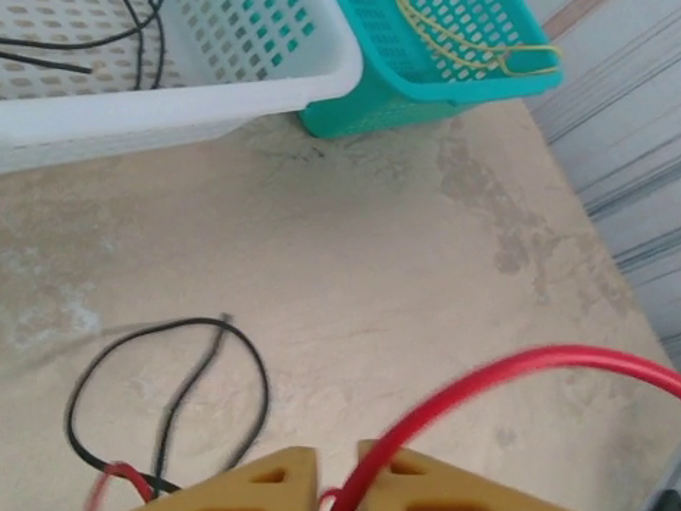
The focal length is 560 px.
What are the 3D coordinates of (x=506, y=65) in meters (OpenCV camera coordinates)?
(0.150, -0.172, 0.512)

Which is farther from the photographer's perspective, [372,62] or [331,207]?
[331,207]

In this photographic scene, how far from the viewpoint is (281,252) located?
36.6 centimetres

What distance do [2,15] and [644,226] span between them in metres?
0.681

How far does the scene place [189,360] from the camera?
11.72 inches

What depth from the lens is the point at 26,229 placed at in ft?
0.901

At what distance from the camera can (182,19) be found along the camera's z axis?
0.376 meters

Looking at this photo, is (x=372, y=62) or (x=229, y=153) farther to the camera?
(x=229, y=153)

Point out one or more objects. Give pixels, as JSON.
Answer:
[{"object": "red cable", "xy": [519, 363]}]

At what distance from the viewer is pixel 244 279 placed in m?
0.340

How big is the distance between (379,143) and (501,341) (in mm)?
195

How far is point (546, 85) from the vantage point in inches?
18.44

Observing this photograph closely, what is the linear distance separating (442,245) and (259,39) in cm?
22.2

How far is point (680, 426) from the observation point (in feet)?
1.925

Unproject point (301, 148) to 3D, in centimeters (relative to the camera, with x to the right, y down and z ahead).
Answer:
(-2.9, -7.9, 41.8)

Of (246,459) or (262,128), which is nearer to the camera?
(246,459)

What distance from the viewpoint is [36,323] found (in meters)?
0.260

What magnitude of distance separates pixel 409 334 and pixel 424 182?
0.494 feet
